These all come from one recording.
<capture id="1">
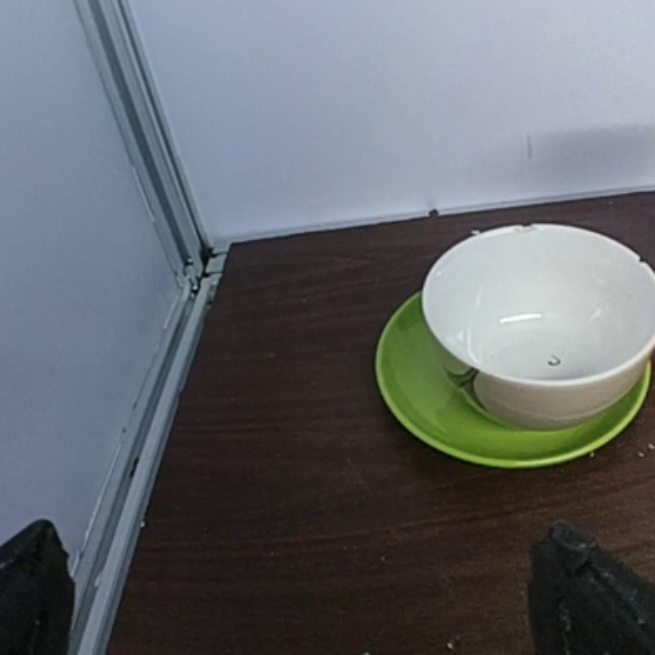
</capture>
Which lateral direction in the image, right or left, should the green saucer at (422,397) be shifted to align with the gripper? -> Left
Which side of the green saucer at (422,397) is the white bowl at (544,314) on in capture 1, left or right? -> Right
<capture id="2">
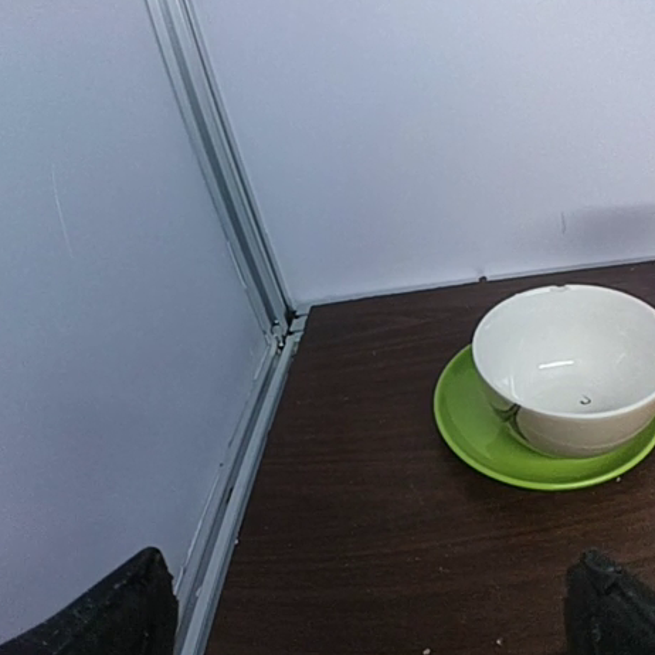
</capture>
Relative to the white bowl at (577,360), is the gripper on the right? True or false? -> False
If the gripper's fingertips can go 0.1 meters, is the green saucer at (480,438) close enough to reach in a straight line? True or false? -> False
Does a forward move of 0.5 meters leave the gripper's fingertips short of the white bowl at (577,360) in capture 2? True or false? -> False
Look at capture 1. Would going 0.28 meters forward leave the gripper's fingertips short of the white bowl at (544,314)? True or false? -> False
